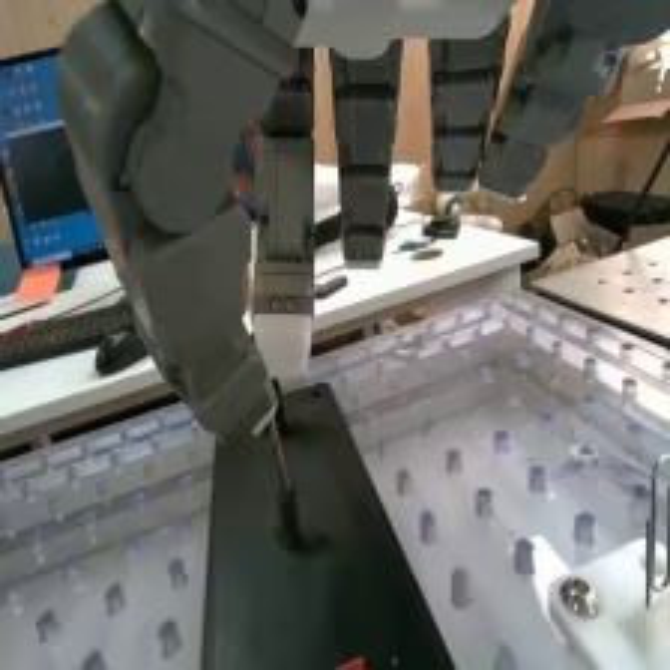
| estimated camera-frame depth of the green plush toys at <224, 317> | Not in the image |
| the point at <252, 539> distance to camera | 0.16 m |
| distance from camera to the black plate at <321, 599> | 0.13 m |
